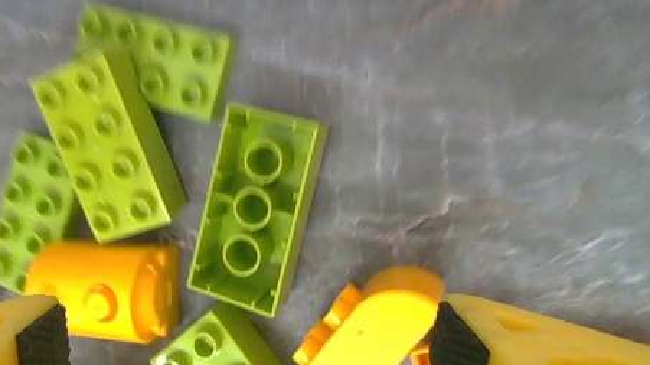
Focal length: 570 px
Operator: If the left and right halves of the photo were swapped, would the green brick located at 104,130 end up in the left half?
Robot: no
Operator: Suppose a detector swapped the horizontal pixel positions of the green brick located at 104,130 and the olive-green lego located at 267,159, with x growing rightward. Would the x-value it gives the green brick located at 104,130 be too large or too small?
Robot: too large
